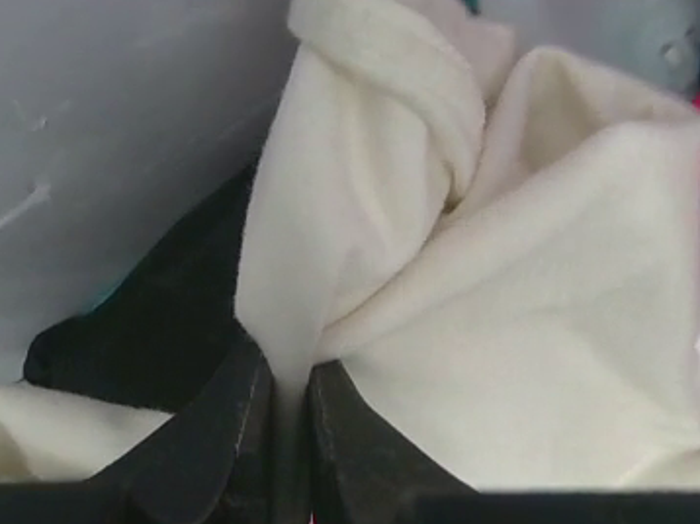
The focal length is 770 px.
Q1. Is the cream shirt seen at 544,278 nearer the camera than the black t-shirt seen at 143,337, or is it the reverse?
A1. The cream shirt.

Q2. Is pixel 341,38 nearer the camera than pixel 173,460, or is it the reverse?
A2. Pixel 173,460.

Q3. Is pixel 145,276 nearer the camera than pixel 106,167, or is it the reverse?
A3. Pixel 106,167.

